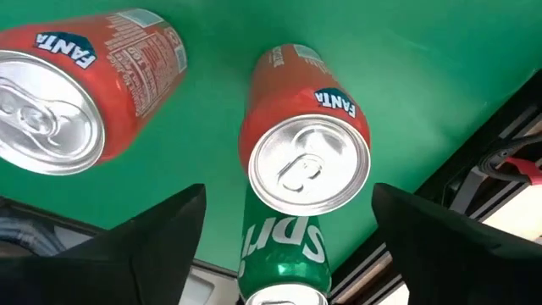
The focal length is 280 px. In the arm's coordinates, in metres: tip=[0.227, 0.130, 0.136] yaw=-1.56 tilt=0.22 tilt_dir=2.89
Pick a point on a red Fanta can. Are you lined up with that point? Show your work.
Red Fanta can: at (302, 135)
Spot straight below the gripper: (295, 173)
Error right in the picture ≈ 0.002 m
Error up in the picture ≈ 0.018 m
Picture right, in the arm's axes = (cos(yaw), sin(yaw)) = (cos(-1.56), sin(-1.56)) = (0.011, -1.000)
Picture up, in the arm's axes = (-sin(yaw), cos(yaw)) = (1.000, 0.011)
Move = error right × picture right + error up × picture up = 0.002 × (0.011, -1.000) + 0.018 × (1.000, 0.011) = (0.018, -0.002) m
Target = tip + move = (0.227, 0.130) + (0.018, -0.002) = (0.245, 0.128) m
Distance to move = √(0.018² + (-0.002)²) = 0.018 m
Lined up (within 0.02 m)? 0.018 < 0.02, so yes
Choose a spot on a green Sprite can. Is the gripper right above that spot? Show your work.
Green Sprite can: at (284, 246)
Spot straight below the gripper: (295, 173)
Error right in the picture ≈ -0.003 m
Error up in the picture ≈ -0.079 m
Picture right, in the arm's axes = (cos(yaw), sin(yaw)) = (cos(-1.56), sin(-1.56)) = (0.011, -1.000)
Picture up, in the arm's axes = (-sin(yaw), cos(yaw)) = (1.000, 0.011)
Move = error right × picture right + error up × picture up = -0.003 × (0.011, -1.000) + (-0.079) × (1.000, 0.011) = (-0.079, 0.002) m
Target = tip + move = (0.227, 0.130) + (-0.079, 0.002) = (0.148, 0.132) m
Distance to move = √((-0.079)² + 0.002²) = 0.079 m
Lined up (within 0.02 m)? 0.079 ≥ 0.02, so no
